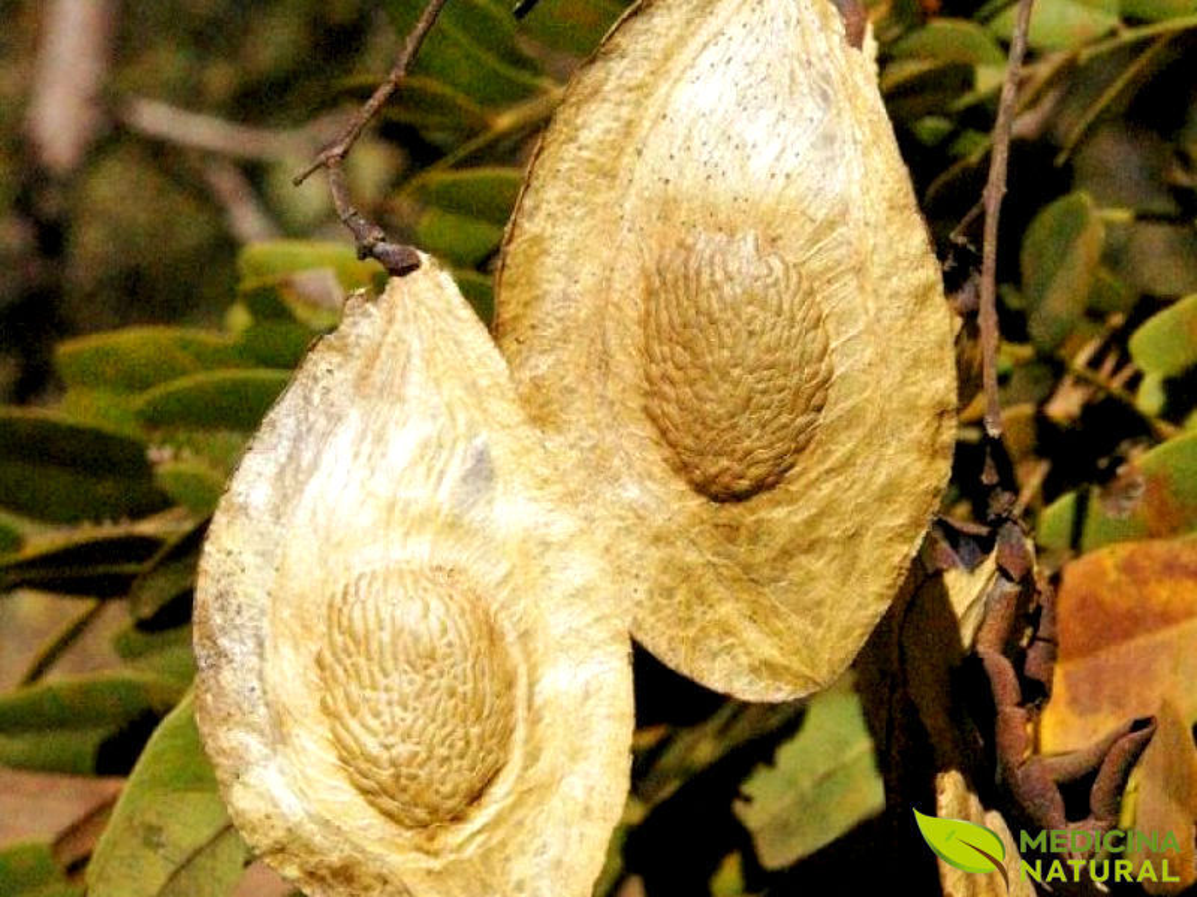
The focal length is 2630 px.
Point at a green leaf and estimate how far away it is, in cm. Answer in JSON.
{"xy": [141, 358], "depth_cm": 25.2}
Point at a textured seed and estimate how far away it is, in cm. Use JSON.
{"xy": [733, 362], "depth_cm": 19.6}
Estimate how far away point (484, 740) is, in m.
0.20
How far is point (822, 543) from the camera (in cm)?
19.7
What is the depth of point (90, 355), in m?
0.25
